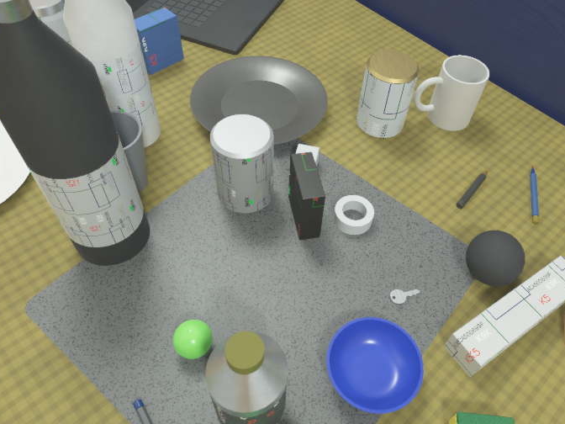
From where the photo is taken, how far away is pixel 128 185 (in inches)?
20.69

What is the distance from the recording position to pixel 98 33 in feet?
1.82

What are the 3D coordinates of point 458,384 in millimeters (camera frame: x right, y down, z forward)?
(189, 184, 504)

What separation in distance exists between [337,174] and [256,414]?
0.37 meters

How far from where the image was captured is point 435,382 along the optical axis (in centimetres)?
50.5

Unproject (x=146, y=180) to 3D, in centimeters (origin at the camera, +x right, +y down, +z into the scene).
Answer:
(-18.0, -4.2, 65.8)

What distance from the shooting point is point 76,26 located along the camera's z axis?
55.4 centimetres

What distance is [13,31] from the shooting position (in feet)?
1.23

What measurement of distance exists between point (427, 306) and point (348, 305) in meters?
0.09

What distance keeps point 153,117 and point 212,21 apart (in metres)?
0.29

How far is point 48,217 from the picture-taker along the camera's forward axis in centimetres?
62.9

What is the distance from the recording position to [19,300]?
0.56 metres

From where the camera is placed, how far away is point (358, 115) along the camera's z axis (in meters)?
0.73

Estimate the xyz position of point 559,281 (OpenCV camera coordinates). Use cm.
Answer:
(32.2, 8.1, 54.0)

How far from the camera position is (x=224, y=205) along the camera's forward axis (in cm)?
63.8

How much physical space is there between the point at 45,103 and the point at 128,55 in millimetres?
219
